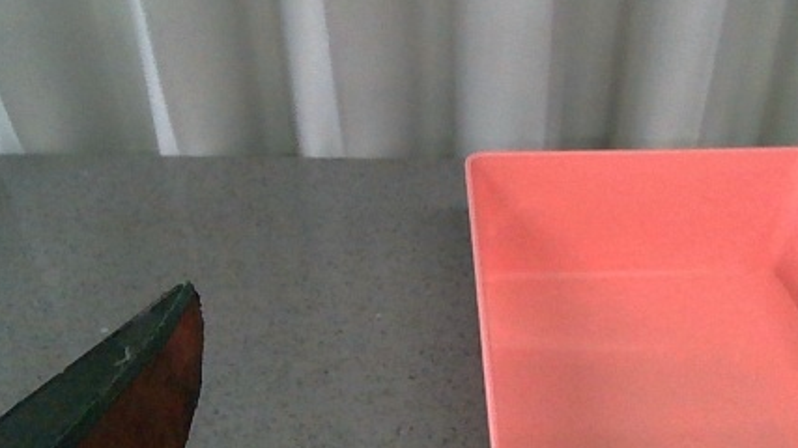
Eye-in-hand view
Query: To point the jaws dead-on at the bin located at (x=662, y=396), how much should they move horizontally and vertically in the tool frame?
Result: Right by 13 cm, down by 29 cm.
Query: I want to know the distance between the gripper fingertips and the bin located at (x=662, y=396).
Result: Approx. 40 cm.
